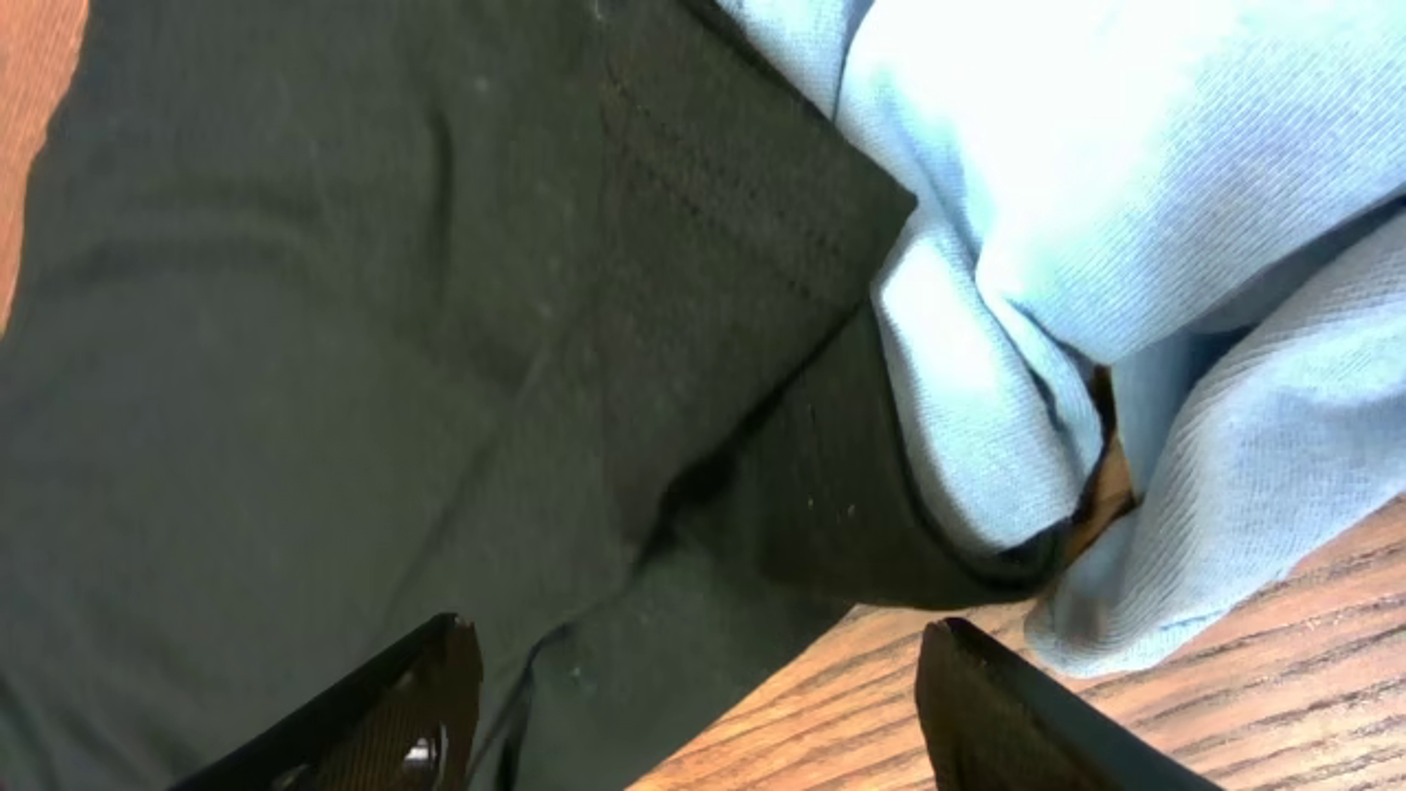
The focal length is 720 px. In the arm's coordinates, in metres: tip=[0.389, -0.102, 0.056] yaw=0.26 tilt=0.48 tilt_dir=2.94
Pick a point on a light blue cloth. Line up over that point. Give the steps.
Light blue cloth: at (1145, 150)
Where the gripper would land: (830, 492)
Gap right in the picture ~ 0.047 m
Gap up in the picture ~ 0.065 m
Picture right, in the arm's axes = (cos(yaw), sin(yaw)) = (cos(0.26), sin(0.26)) = (0.966, 0.257)
Picture up, in the arm's axes = (-sin(yaw), cos(yaw)) = (-0.257, 0.966)
Move = gap right * picture right + gap up * picture up = 0.047 * (0.966, 0.257) + 0.065 * (-0.257, 0.966) = (0.029, 0.075) m
New position = tip + move = (0.389, -0.102) + (0.029, 0.075) = (0.418, -0.027) m
Length of the move = sqrt(0.029**2 + 0.075**2) = 0.080 m
Lined up already (within 0.02 m)? 0.080 >= 0.02, so no
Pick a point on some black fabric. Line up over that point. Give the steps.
Black fabric: at (455, 242)
Where the gripper would land: (830, 492)
Gap right in the picture ~ -0.103 m
Gap up in the picture ~ 0.052 m
Picture right, in the arm's axes = (cos(yaw), sin(yaw)) = (cos(0.26), sin(0.26)) = (0.966, 0.257)
Picture up, in the arm's axes = (-sin(yaw), cos(yaw)) = (-0.257, 0.966)
Move = gap right * picture right + gap up * picture up = -0.103 * (0.966, 0.257) + 0.052 * (-0.257, 0.966) = (-0.113, 0.024) m
New position = tip + move = (0.389, -0.102) + (-0.113, 0.024) = (0.276, -0.078) m
Length of the move = sqrt((-0.113)**2 + 0.024**2) = 0.116 m
Lined up already (within 0.02 m)? 0.116 >= 0.02, so no
